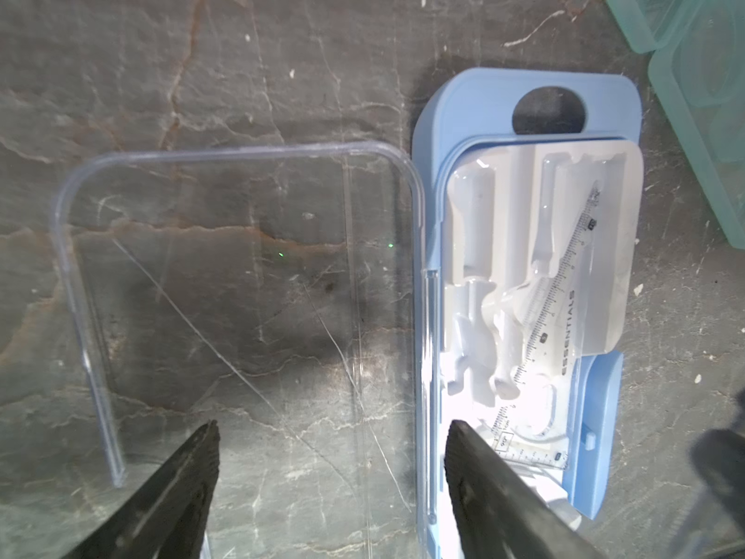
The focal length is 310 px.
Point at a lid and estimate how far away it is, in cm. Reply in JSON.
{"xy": [236, 259], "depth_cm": 9.9}
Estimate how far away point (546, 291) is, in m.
0.123
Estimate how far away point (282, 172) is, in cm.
9.9
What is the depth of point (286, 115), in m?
0.097
